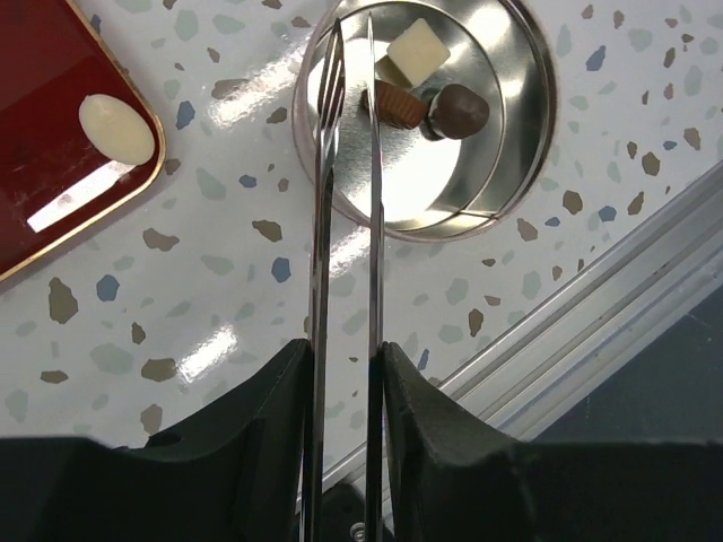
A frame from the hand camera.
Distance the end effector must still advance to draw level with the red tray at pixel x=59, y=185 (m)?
roughly 0.113 m
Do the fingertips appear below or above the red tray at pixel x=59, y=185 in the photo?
below
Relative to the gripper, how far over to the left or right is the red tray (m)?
left: 0.158 m
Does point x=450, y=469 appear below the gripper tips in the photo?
yes
